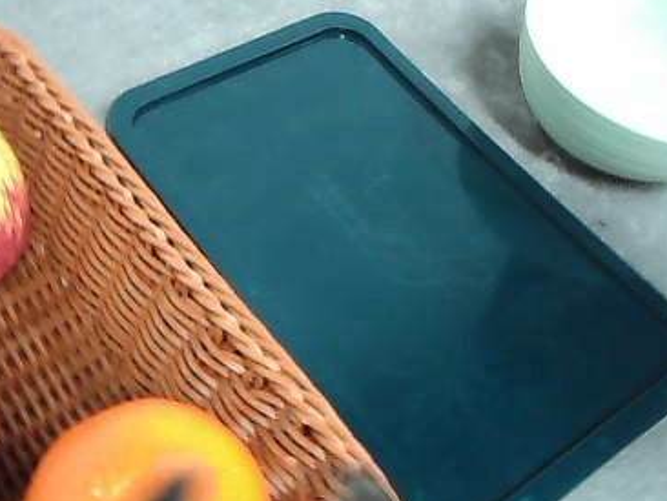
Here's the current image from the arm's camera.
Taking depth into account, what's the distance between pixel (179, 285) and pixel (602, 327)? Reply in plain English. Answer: Straight line: 19.6 cm.
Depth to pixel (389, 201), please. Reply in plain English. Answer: That's 40.2 cm.
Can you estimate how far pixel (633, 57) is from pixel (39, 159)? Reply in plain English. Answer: My estimate is 34.5 cm.
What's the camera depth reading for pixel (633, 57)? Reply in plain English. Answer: 50.1 cm or so.
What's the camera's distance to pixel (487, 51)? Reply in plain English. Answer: I'd say 48.3 cm.
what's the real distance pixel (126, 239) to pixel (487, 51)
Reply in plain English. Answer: Estimated: 26.4 cm.
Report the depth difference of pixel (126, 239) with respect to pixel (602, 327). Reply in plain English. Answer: About -7.4 cm.
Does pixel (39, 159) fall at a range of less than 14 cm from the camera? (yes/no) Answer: no
